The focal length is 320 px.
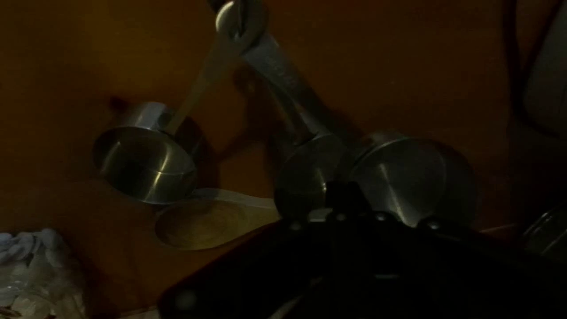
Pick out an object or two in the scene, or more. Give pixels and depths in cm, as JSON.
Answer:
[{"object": "silver measuring cups", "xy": [144, 165], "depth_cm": 21.9}]

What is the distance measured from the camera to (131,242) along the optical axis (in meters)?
0.262

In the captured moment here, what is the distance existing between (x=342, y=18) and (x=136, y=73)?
133 millimetres

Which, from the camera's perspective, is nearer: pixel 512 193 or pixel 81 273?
pixel 81 273

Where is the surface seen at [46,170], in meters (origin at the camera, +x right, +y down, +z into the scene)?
(-0.156, 0.006, 0.213)

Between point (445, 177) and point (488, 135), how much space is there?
0.159 metres

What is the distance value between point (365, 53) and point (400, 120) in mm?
69

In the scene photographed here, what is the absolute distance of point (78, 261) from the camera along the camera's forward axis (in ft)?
0.839

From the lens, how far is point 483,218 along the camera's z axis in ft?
1.201

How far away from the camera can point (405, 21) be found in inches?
8.74

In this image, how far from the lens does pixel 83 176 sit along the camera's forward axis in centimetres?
22.1

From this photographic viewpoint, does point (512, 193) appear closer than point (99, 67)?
No

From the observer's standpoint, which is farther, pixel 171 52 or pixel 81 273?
pixel 81 273

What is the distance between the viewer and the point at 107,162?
0.670ft

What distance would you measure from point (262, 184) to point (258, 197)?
0.014 m

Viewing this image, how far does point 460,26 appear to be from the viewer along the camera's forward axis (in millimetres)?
235

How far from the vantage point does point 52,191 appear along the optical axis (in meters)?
0.221

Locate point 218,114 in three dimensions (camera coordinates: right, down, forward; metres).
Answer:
(-0.046, -0.032, 0.223)
